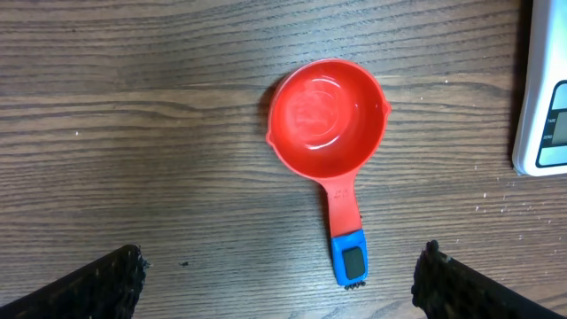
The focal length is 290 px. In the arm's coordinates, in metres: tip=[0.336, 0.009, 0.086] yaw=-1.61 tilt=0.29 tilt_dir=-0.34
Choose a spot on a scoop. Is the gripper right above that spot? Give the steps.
Scoop: at (330, 107)
Going straight down, the gripper lands at: (270, 186)
Gap right in the picture ≈ 0.036 m
Gap up in the picture ≈ 0.050 m
Picture right, in the arm's axes = (cos(yaw), sin(yaw)) = (cos(-1.61), sin(-1.61)) = (-0.039, -0.999)
Picture up, in the arm's axes = (-sin(yaw), cos(yaw)) = (0.999, -0.039)
Move = gap right × picture right + gap up × picture up = 0.036 × (-0.039, -0.999) + 0.050 × (0.999, -0.039) = (0.049, -0.038) m
Goal = tip + move = (0.336, 0.009) + (0.049, -0.038) = (0.385, -0.029) m
Distance to move = √(0.049² + (-0.038)²) = 0.062 m
Lined up (within 0.02 m)? 0.062 ≥ 0.02, so no
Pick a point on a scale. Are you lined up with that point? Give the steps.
Scale: at (540, 145)
Going straight down, the gripper lands at: (270, 186)
Gap right in the picture ≈ 0.171 m
Gap up in the picture ≈ 0.029 m
Picture right, in the arm's axes = (cos(yaw), sin(yaw)) = (cos(-1.61), sin(-1.61)) = (-0.039, -0.999)
Picture up, in the arm's axes = (-sin(yaw), cos(yaw)) = (0.999, -0.039)
Move = gap right × picture right + gap up × picture up = 0.171 × (-0.039, -0.999) + 0.029 × (0.999, -0.039) = (0.022, -0.172) m
Goal = tip + move = (0.336, 0.009) + (0.022, -0.172) = (0.358, -0.163) m
Distance to move = √(0.022² + (-0.172)²) = 0.173 m
Lined up (within 0.02 m)? 0.173 ≥ 0.02, so no
